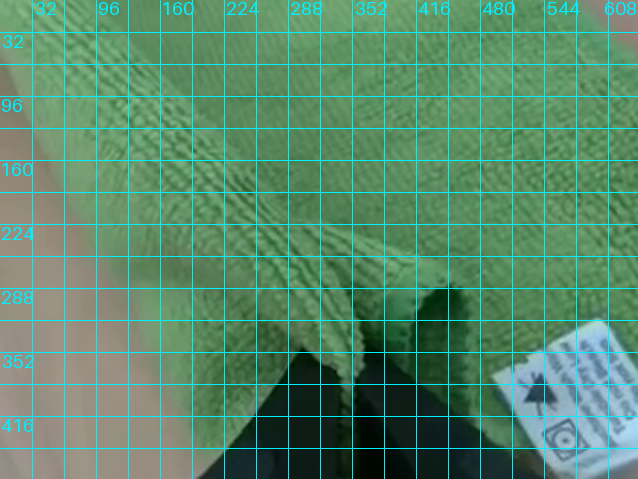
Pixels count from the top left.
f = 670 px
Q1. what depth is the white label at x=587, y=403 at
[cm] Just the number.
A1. 11.5

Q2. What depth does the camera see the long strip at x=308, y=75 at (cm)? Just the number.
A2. 16.3

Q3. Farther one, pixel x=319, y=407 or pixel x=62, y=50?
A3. pixel x=62, y=50

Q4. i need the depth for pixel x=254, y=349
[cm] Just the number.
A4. 11.5

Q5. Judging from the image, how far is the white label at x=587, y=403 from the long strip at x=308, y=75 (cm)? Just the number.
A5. 9.5

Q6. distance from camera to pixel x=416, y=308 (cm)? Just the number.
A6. 10.4

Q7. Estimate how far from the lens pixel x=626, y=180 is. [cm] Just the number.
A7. 13.8

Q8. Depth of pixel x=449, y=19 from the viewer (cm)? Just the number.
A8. 16.3

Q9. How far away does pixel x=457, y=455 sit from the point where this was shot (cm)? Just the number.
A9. 6.7

